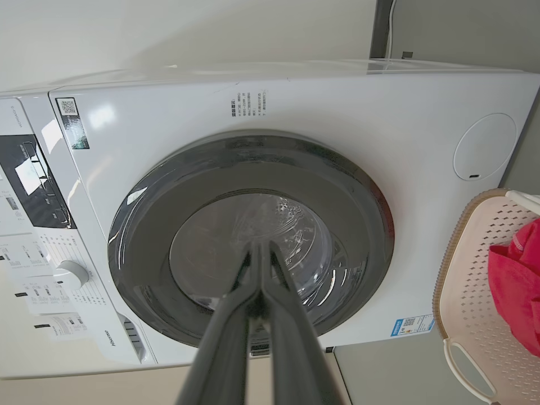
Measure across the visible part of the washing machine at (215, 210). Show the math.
Real span ≈ 77.6 cm
Edges: (33, 226), (491, 188)
Apparent span = √((491 - 33)² + (226 - 188)²) = 460 px
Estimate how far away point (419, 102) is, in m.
0.38
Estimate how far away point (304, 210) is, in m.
0.46
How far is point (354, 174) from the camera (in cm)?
38.1
